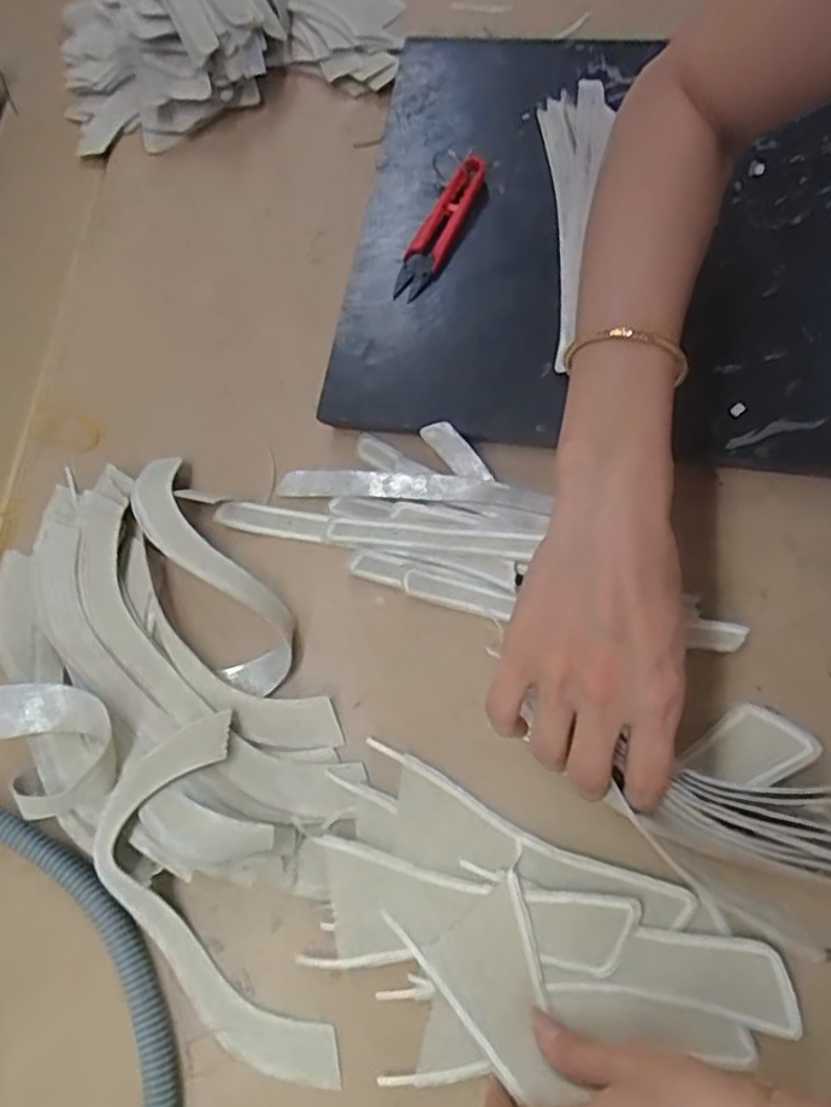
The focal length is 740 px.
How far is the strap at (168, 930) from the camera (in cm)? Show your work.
Endpoints: (194, 721), (316, 1088)
Real size ≈ 20.3 cm
Apparent size = √((316 − 194)² + (1088 − 721)²) = 387 px
Depth = focal length × real size ÷ apparent size = 740 × 20.3 ÷ 387 = 38.8 cm
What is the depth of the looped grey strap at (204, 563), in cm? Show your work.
Endpoints: (153, 461), (281, 686)
Real size ≈ 15.6 cm
Apparent size = √((281 − 153)² + (686 − 461)²) = 259 px
Depth = focal length × real size ÷ apparent size = 740 × 15.6 ÷ 259 = 44.6 cm
